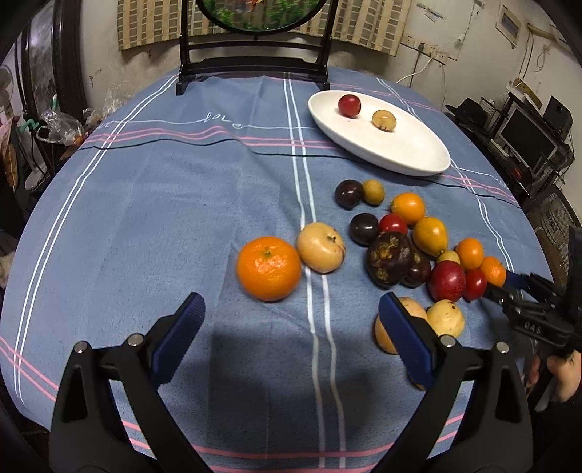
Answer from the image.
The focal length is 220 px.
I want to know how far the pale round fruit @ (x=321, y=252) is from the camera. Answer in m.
0.165 metres

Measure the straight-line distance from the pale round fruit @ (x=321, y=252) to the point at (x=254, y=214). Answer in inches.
2.9 inches

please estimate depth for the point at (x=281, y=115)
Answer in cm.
33.0 centimetres

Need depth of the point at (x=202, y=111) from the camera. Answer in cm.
32.0 centimetres

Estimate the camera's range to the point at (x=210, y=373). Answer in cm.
12.0 centimetres

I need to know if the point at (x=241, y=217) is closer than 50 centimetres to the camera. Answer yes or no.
Yes

